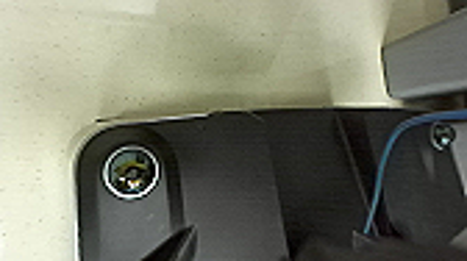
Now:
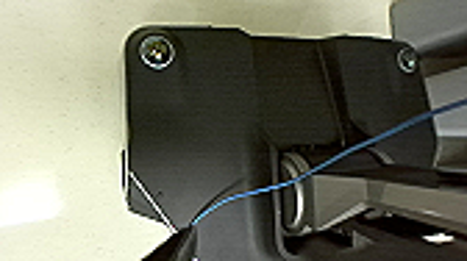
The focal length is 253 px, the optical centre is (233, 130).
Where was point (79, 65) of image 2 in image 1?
[10, 143]
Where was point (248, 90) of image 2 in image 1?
[269, 210]
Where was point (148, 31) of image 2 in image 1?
[118, 140]
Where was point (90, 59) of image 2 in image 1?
[27, 134]
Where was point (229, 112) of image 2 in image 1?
[244, 251]
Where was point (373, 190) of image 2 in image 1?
out of view
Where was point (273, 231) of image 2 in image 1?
out of view
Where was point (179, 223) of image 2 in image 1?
out of view
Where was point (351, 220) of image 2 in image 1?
out of view
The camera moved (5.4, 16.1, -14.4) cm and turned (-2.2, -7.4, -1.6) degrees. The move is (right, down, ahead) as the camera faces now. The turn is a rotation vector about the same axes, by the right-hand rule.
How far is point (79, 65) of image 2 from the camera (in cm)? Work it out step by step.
In image 1: (10, 143)
Lens distortion: small
Without the rotation = (10, 143) rotated by (2.2, 7.4, 1.6) degrees = (62, 127)
Shift in y = 127 - 65 = 62 px
Pixels from centre = 127 - 130 = -3 px
Depth = (focal length * move down - pixels from centre * move ahead) / shift = (253 * 16.1 - (-3) * (-14.4)) / 62 = (4073.3 - 43.2) / 62 = 4030.1 / 62 = 65.0 cm
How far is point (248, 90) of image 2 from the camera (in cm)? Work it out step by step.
In image 1: (269, 210)
Lens distortion: small
Without the rotation = (269, 210) rotated by (2.2, 7.4, 1.6) degrees = (300, 203)
Shift in y = 203 - 90 = 113 px
Pixels from centre = 203 - 130 = 73 px
Depth = (focal length * move down - pixels from centre * move ahead) / shift = (253 * 16.1 - 73 * (-14.4)) / 113 = (4073.3 - (-1051.2)) / 113 = 5124.5 / 113 = 45.3 cm
